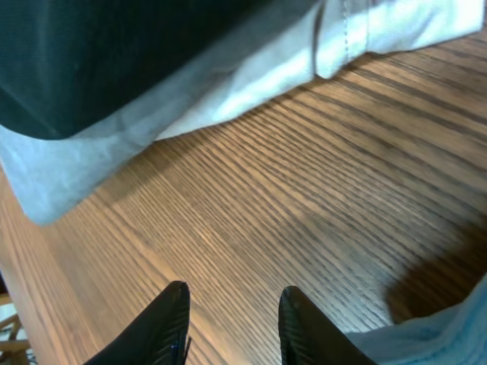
<question>For the next grasp on the black cloth at pixel x=56, y=60, shift left or shift right?
A. right
B. left</question>
<answer>B</answer>
<question>how far ahead along the gripper direction is the black cloth at pixel x=56, y=60
A. 0.8 inches
B. 1.4 inches
C. 2.4 inches
D. 4.0 inches</question>
<answer>B</answer>
